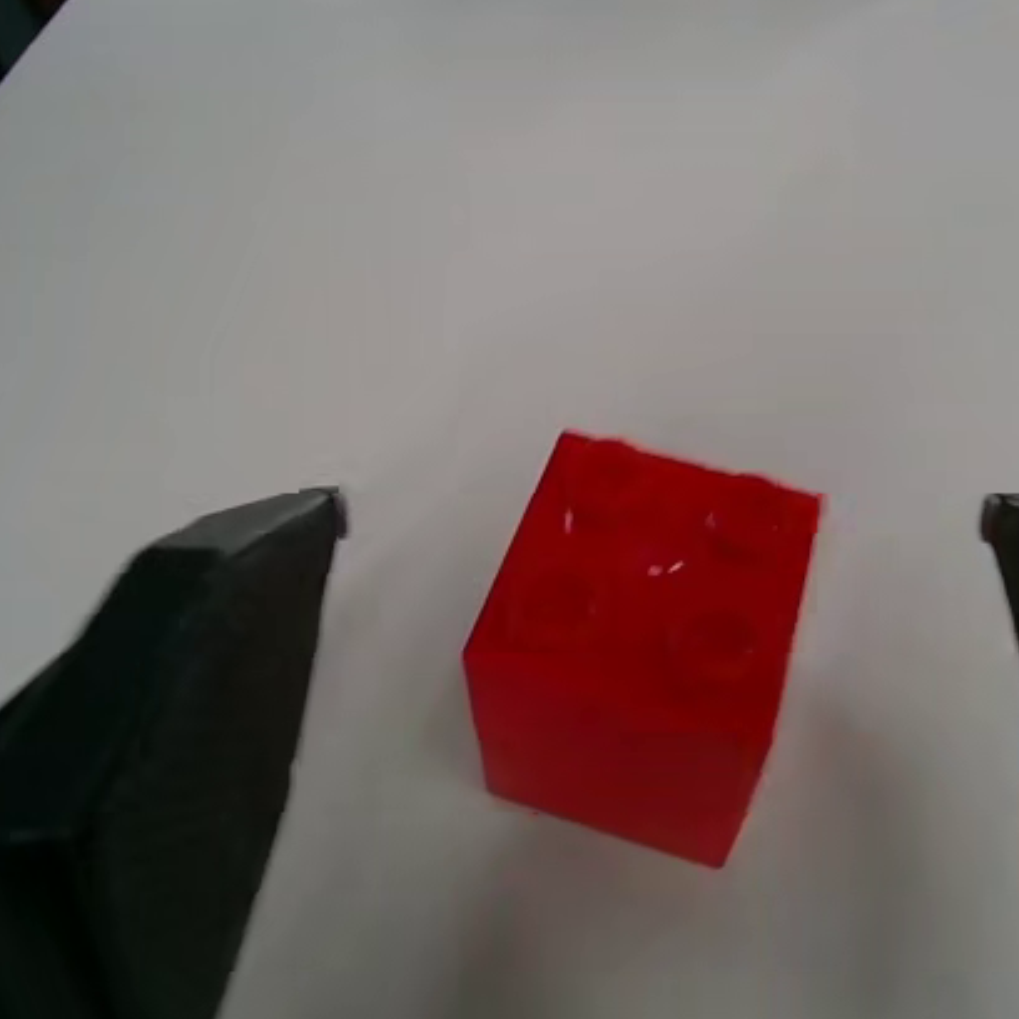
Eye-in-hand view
Query: Give the true size of the red cube along its longest axis.
Result: Around 4.7 centimeters, longest side.
Query: Not the length, the width: how wide is the red cube?
Result: 3.2 centimeters, roughly.
Query: Report the depth value at the red cube.
Result: Around 10.0 centimeters.
